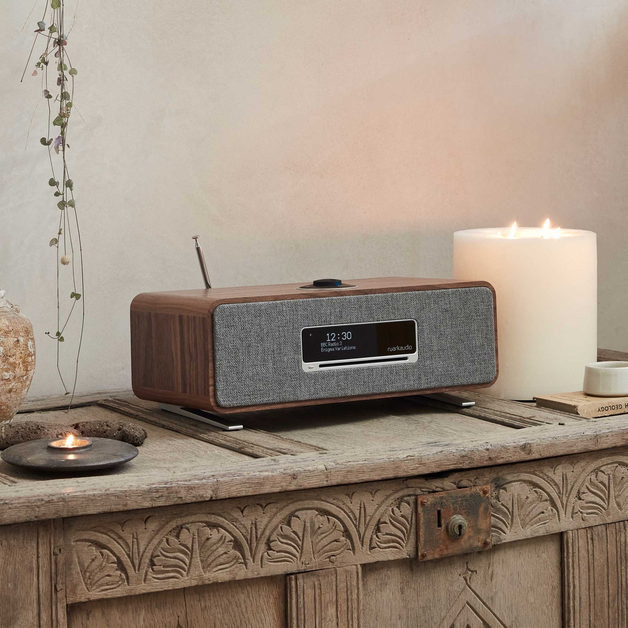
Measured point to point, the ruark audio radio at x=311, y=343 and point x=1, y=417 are 1.3 feet apart.
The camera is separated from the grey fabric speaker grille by 5.4 feet.
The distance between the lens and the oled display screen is 5.6 feet.
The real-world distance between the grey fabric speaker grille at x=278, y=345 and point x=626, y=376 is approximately 1.6 feet.
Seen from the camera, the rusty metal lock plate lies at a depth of 5.2 feet.
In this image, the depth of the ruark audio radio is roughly 5.5 feet.
